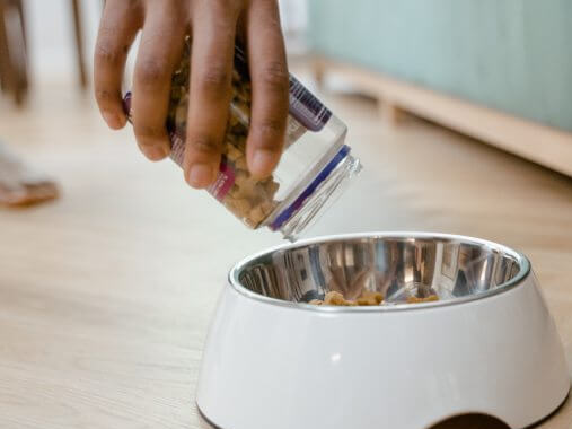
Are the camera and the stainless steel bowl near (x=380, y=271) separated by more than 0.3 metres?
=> Yep
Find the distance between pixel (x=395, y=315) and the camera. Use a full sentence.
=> Pixel (x=395, y=315) has a depth from the camera of 61.4 centimetres.
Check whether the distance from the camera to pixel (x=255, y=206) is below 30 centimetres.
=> Nope
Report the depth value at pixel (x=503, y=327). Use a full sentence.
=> From the lens, pixel (x=503, y=327) is about 63.1 centimetres away.
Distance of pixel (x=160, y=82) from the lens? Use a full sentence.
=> Along the camera's viewing axis, pixel (x=160, y=82) is 57.5 centimetres out.
